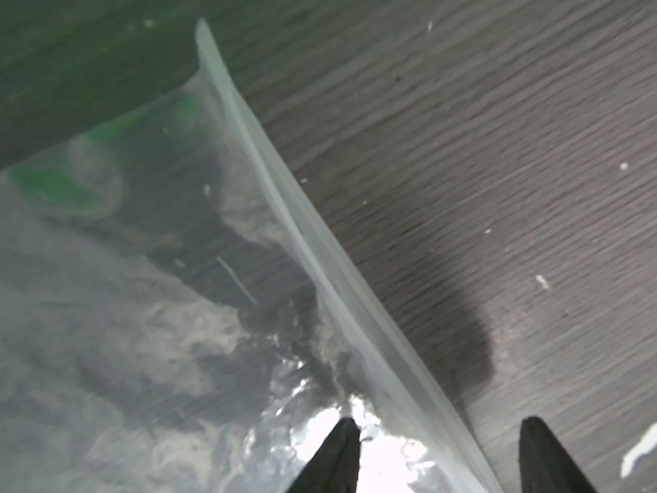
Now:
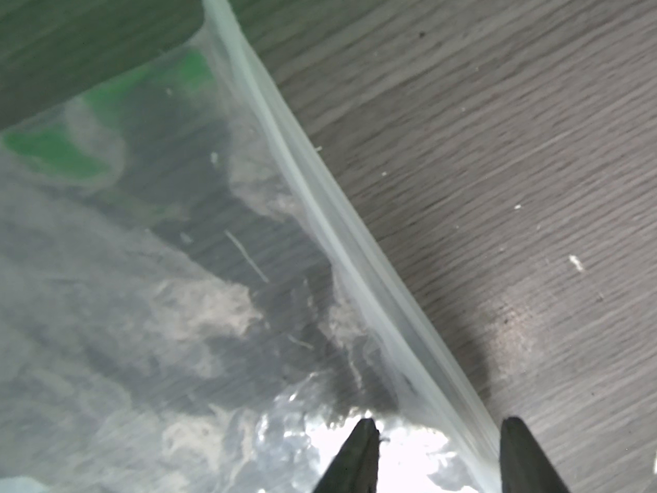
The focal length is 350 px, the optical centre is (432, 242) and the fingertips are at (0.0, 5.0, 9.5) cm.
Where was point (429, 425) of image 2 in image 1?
[408, 436]
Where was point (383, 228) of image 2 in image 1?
[364, 252]
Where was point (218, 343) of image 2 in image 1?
[207, 361]
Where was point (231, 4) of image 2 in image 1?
[222, 56]
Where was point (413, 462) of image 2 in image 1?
[394, 472]
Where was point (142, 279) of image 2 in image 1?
[137, 303]
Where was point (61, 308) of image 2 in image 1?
[58, 331]
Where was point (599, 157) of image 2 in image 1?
[561, 186]
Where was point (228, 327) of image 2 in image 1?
[218, 346]
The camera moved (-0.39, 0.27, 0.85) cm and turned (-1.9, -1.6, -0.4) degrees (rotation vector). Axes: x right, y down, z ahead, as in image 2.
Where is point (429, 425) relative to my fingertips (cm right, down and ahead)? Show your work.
Match in image 1: (408, 436)
Lens distortion: small
With the camera's turn undone = (408, 436) rotated by (1.9, 1.6, 0.4) degrees = (417, 421)
Shift in x = 417 - 429 = -12 px
Pixels from centre = 417 - 432 = -15 px
Depth = (focal length · move right - pixels from centre · move ahead) / shift = (350 · (-0.39) - (-15) · 0.85) / (-12) = (-136.5 - (-12.75)) / (-12) = -123.75 / (-12) = 10.3 cm
Right of the camera ≈ -0.1 cm
Down from the camera ≈ 5.0 cm
From the fingertips = (right, down, depth) - fingertips = (-0.1, 5.0, 10.3) - (0.0, 5.0, 9.5) = (-0.1, 0.0, 0.8) cm
Is that point where the fingertips would close? maybe
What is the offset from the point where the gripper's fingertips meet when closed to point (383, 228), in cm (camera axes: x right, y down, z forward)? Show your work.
Match in image 1: (364, 252)
Lens distortion: small, but non-square pixels can throw off triangulation
Depth by eye ≈ 9.3 cm
Right of the camera = (x - centre x) · depth / focal length = (383 - 432) · 9.3 / 350 = -1.3 cm
Down from the camera = (y - centre y) · depth / focal length = (228 - 242) · 9.3 / 350 = -0.4 cm
From the fingertips = (right, down, depth) - fingertips = (-1.3, -0.4, 9.3) - (0.0, 5.0, 9.5) = (-1.3, -5.4, -0.2) cm
Is that point where the fingertips would close? no
